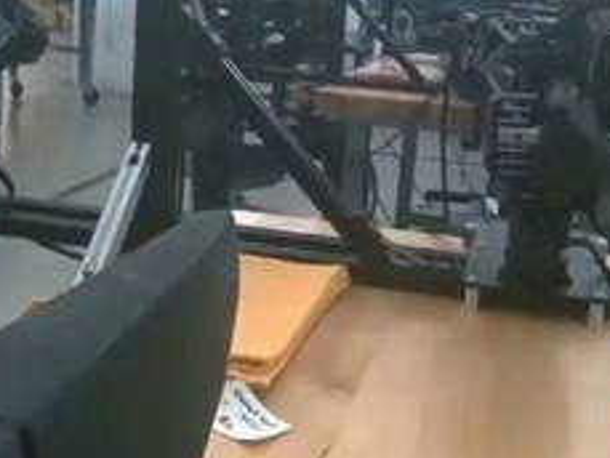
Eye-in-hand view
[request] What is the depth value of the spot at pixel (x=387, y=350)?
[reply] 666 mm
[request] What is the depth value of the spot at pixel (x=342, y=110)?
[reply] 2094 mm
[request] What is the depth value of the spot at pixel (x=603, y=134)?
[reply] 535 mm
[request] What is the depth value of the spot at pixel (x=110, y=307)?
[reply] 81 mm
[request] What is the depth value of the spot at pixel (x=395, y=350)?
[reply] 667 mm
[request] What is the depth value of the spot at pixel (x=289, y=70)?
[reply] 2273 mm
